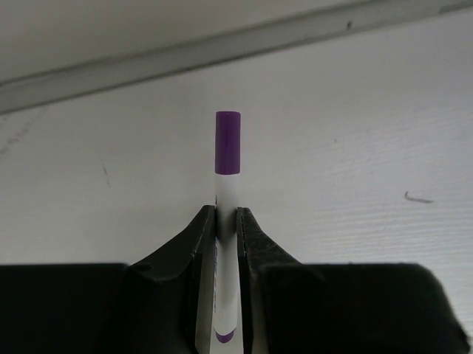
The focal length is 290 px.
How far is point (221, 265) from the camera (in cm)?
14.7
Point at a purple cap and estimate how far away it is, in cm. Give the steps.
Pixel: (227, 121)
Opposite edges: (227, 174), (228, 111)
Span in the image = √((228 - 227)² + (174 - 111)²) = 63 px
Real span ≈ 2.9 cm
Distance from the camera = focal length · real span / span in the image = 290 · 2.9 / 63 = 13.3 cm
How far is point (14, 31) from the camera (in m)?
0.197
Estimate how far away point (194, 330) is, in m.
0.072
